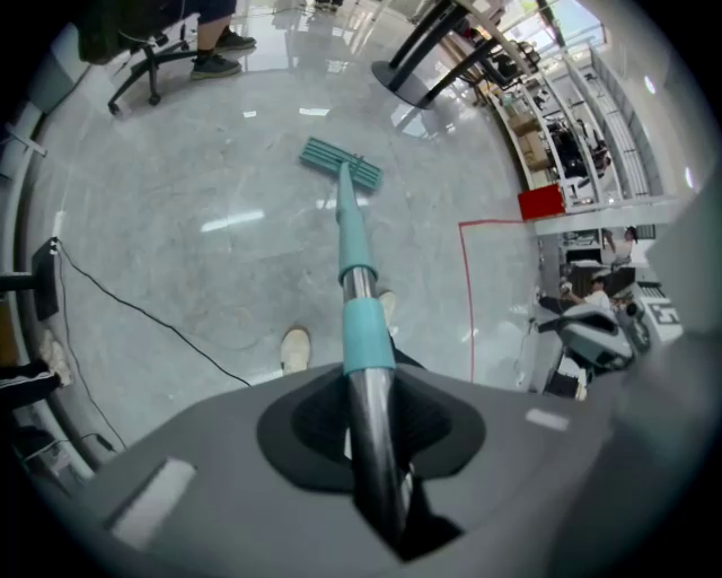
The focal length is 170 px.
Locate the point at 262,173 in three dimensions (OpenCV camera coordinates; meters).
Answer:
(-0.369, -0.416, 0.512)

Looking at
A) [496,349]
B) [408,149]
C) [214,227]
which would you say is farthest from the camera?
[496,349]

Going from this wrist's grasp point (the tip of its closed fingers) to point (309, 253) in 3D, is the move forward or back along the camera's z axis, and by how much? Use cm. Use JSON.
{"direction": "forward", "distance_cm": 49.3}

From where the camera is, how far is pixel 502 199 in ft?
4.100

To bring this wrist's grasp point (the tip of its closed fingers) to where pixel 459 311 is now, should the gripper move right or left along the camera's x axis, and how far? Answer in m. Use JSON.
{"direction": "right", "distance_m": 0.602}

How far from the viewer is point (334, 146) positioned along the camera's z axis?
0.560 m

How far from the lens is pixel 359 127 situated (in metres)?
0.651

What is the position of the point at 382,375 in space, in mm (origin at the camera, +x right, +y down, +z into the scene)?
(12, 50, 87)

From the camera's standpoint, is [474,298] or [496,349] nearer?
[474,298]

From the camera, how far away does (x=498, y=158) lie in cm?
130.6

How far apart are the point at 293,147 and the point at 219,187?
329mm

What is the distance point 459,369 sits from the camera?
1.014m

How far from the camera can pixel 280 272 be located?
22.23 inches

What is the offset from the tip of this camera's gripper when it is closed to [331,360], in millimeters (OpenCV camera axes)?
(-131, 253, 537)

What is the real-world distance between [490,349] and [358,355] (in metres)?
1.629

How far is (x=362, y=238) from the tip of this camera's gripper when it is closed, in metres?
0.106

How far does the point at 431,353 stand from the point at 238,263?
1.010 meters

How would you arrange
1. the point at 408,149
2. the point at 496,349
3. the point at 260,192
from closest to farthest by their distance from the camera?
the point at 260,192
the point at 408,149
the point at 496,349

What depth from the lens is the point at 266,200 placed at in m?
0.529

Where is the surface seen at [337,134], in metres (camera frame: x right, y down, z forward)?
(-0.106, -0.676, 0.613)

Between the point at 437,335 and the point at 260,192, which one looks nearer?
the point at 260,192

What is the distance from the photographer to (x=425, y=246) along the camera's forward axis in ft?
2.703

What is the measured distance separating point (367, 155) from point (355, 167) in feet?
0.552

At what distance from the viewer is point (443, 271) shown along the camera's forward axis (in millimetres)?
887

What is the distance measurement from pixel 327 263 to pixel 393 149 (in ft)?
2.260

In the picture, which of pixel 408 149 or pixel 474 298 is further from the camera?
pixel 474 298

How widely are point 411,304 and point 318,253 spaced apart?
0.487 m
